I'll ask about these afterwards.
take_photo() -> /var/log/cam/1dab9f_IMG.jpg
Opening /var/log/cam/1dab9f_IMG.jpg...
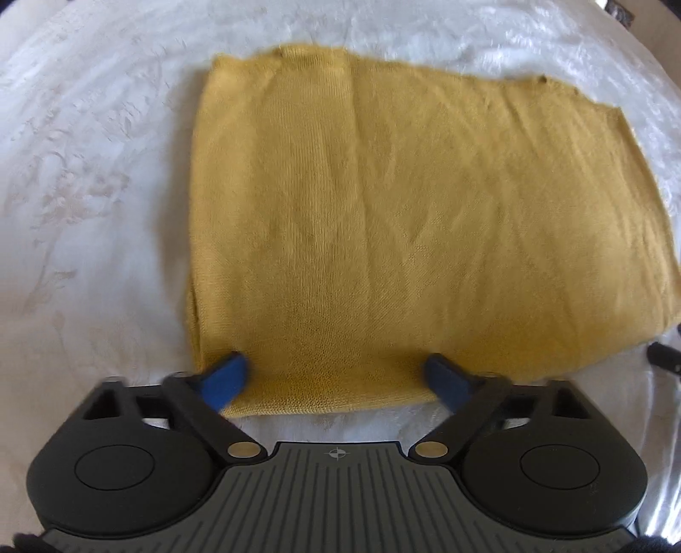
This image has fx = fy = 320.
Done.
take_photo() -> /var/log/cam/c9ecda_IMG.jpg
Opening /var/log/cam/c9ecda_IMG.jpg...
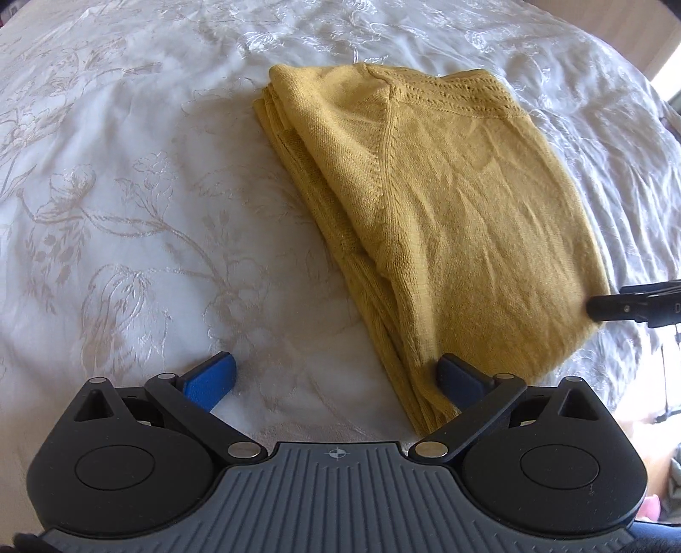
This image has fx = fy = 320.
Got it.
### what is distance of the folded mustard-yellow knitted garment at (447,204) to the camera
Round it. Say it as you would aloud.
fifteen centimetres

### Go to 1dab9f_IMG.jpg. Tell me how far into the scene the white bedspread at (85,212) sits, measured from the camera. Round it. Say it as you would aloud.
fifteen centimetres

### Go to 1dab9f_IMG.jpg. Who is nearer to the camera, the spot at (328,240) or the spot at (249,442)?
the spot at (249,442)

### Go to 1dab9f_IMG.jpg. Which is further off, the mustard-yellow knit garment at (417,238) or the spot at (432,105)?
the spot at (432,105)

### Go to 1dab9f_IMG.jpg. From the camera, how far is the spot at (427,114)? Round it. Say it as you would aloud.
eighteen centimetres

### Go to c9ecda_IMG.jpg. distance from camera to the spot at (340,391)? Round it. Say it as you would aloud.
twelve centimetres

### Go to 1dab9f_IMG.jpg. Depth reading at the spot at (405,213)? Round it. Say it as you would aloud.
fifteen centimetres

